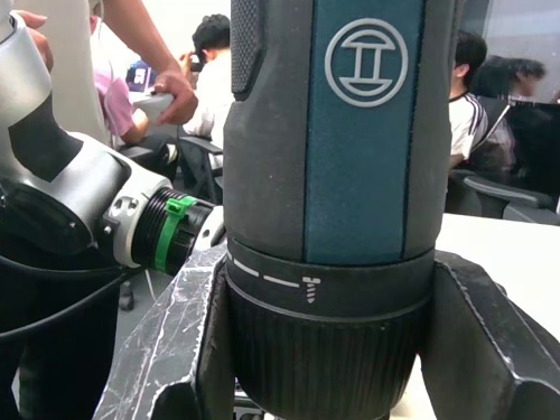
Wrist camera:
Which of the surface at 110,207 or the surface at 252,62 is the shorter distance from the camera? surface at 252,62
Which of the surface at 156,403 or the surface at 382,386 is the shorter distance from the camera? surface at 156,403
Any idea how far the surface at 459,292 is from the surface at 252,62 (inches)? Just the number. 1.9
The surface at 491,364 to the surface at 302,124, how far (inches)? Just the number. 1.7
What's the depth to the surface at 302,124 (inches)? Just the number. 2.5
